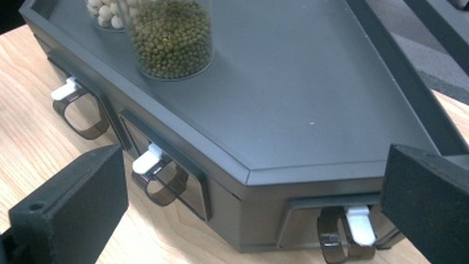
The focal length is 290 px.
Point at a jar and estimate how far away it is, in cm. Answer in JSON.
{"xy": [164, 3], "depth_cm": 16.8}
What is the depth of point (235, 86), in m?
0.209
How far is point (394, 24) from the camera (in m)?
1.506
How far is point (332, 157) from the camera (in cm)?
17.3
